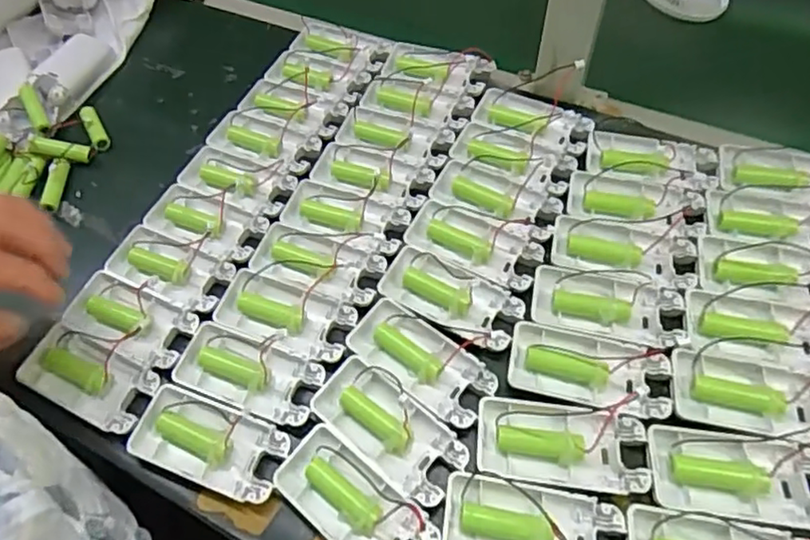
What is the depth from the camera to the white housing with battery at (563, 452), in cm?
37.6
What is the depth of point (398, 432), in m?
0.380
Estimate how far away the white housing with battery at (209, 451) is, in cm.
39.2
